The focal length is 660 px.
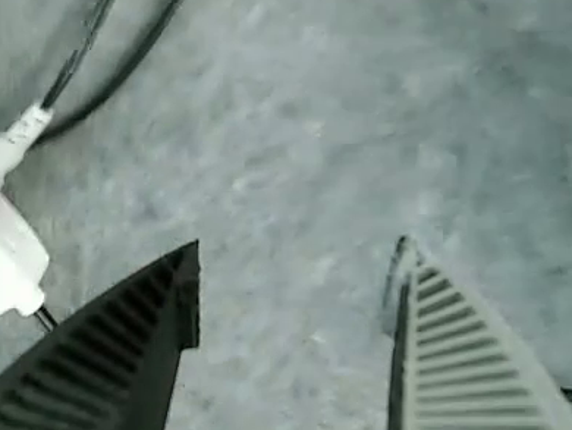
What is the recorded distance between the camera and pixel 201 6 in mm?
211

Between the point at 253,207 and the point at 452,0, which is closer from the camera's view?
the point at 452,0

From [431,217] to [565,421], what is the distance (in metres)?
0.145

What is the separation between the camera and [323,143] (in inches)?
8.76

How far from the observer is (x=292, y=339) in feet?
0.803

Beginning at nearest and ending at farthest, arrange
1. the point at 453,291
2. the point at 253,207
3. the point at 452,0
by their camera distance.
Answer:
the point at 453,291 → the point at 452,0 → the point at 253,207

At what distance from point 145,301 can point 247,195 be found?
12.0 centimetres

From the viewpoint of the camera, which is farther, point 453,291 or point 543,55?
point 543,55

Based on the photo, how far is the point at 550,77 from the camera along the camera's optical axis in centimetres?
21.4

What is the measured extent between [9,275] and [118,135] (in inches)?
2.31

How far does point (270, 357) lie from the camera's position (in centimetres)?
24.7

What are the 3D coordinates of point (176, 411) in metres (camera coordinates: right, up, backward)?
(-0.042, -0.075, -0.256)

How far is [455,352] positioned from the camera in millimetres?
99

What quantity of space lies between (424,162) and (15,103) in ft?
0.465

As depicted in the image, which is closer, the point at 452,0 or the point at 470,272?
the point at 452,0

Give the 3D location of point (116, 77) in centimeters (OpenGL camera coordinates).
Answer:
(-5.7, 4.6, -21.7)

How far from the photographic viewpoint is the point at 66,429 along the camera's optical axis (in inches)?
3.33

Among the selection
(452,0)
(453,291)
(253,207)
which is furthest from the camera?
(253,207)

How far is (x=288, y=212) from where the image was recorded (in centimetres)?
23.0

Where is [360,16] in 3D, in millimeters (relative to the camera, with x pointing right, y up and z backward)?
(24, 63, -210)

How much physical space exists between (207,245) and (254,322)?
1.30 inches

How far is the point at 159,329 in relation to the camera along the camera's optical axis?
0.108m

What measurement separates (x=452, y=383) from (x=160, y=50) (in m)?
0.158
